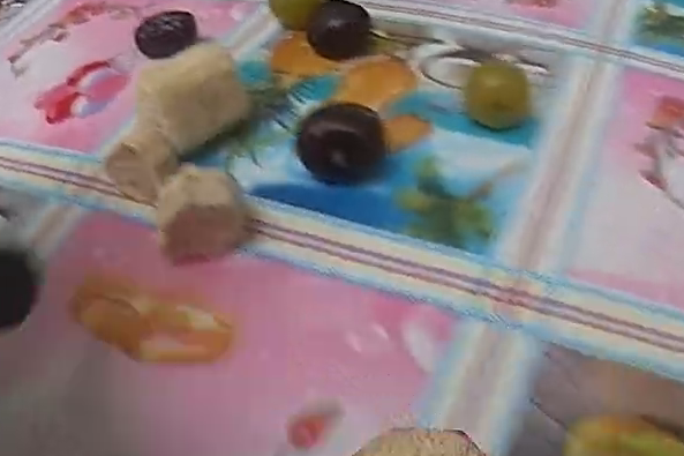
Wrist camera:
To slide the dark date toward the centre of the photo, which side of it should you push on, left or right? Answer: Left.
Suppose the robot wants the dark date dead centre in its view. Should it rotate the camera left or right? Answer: Left.
